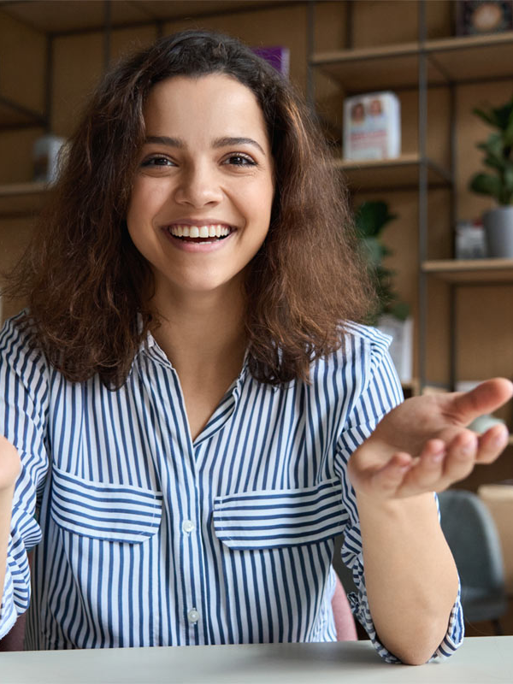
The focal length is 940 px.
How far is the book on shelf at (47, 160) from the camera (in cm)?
350.6
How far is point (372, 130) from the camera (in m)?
3.062
